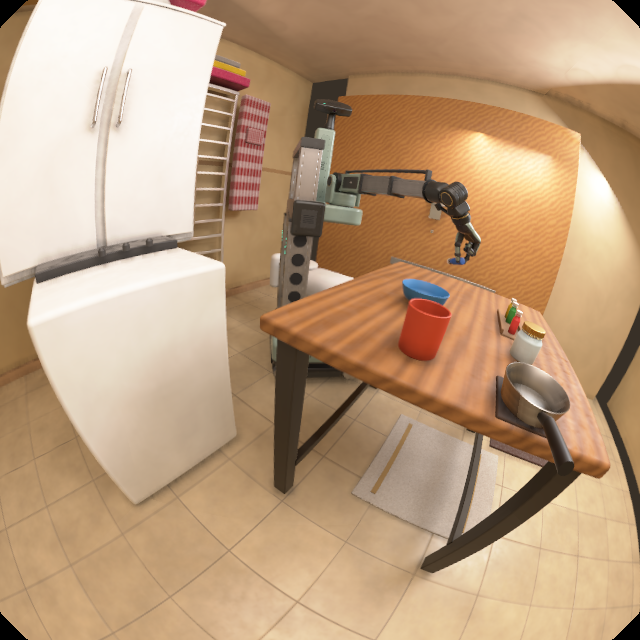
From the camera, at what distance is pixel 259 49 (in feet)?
4.697

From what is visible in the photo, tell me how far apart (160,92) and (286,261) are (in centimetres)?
98.4

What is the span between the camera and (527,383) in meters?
0.397

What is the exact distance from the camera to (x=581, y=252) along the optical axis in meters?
1.348

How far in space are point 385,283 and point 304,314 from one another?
0.425 m

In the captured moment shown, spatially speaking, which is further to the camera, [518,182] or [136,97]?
[518,182]

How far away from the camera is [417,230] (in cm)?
209.8

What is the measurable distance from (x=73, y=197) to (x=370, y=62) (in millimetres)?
2607

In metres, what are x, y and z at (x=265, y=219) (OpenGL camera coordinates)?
(-0.584, 1.077, -2.618)

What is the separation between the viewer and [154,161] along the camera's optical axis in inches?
29.65

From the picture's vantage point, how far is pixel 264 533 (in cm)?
71.4

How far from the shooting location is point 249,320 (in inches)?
85.01

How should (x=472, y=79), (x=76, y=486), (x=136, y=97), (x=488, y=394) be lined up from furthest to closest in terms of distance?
(x=472, y=79), (x=76, y=486), (x=136, y=97), (x=488, y=394)

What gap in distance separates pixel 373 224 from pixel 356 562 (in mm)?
2457

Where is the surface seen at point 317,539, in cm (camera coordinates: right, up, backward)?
(-0.9, -80.3, -71.9)

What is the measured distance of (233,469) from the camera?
3.108 ft

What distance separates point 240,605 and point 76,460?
3.118 ft

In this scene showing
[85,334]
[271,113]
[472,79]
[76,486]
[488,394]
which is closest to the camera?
[488,394]

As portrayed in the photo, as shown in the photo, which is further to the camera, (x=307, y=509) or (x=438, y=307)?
(x=307, y=509)

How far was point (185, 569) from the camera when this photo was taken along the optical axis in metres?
0.507

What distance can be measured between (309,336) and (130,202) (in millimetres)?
894

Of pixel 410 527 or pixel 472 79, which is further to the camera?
pixel 472 79

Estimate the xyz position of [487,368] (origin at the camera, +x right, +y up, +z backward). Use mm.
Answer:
(352, -102, -465)
